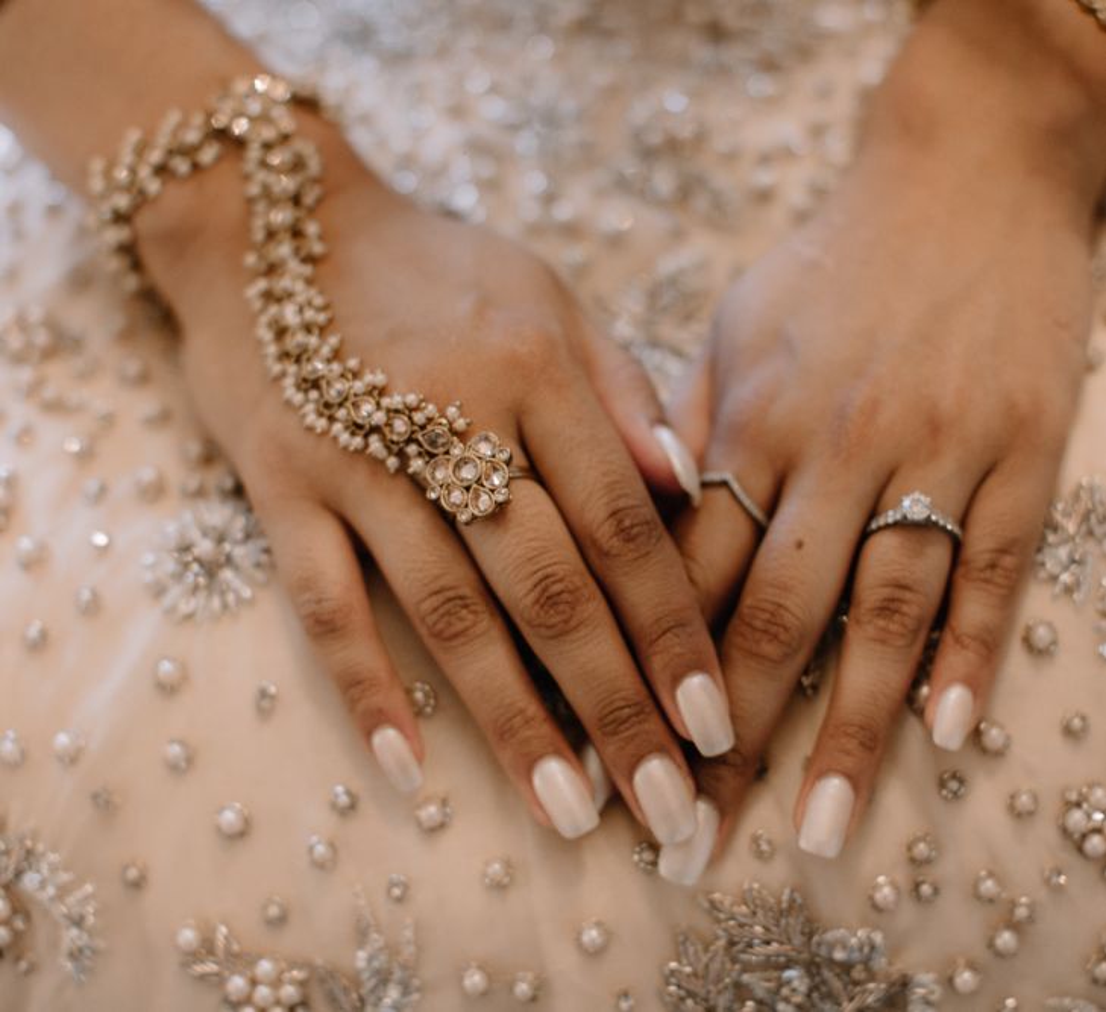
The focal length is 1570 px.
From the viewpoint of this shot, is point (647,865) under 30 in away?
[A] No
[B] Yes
[B] Yes

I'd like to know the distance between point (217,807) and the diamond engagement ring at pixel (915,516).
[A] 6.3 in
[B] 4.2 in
[A] 6.3 in

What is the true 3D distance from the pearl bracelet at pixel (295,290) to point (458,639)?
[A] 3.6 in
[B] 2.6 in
[A] 3.6 in

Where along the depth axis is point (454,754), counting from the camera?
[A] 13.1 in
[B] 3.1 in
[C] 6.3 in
[A] 13.1 in

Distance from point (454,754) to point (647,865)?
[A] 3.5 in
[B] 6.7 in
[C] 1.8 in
[C] 1.8 in

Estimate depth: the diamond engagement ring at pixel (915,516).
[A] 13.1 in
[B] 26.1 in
[A] 13.1 in

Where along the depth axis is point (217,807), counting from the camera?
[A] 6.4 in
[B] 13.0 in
[B] 13.0 in

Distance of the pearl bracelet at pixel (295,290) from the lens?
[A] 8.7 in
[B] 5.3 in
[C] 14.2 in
[C] 14.2 in

